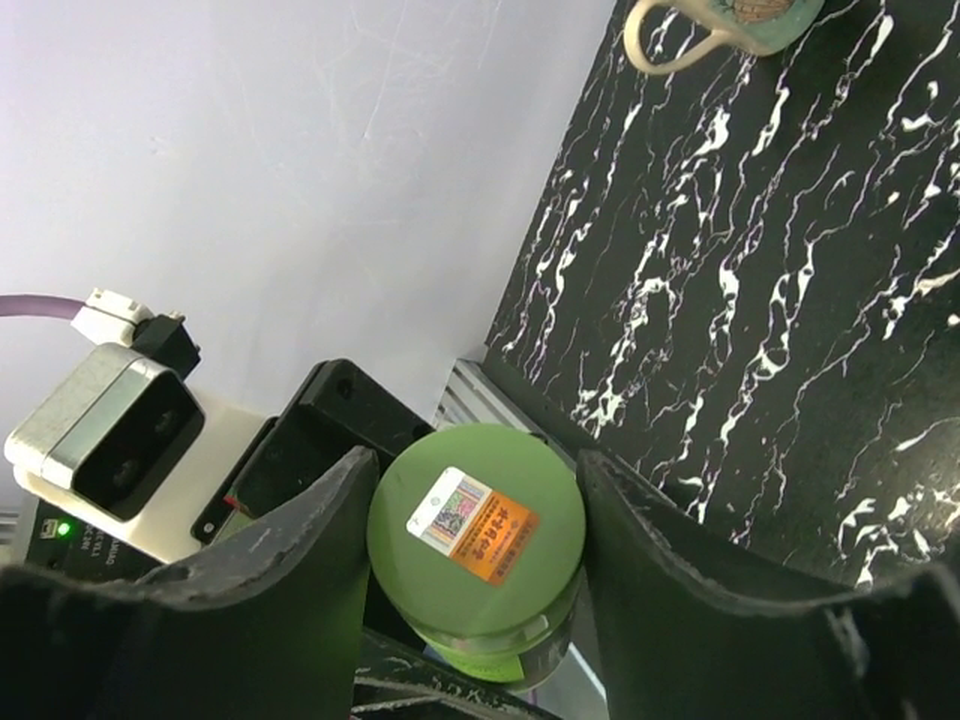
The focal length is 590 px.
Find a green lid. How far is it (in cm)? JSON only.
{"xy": [441, 599], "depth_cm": 12.1}
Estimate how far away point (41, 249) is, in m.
0.574
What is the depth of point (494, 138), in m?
0.704
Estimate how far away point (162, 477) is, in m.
0.180
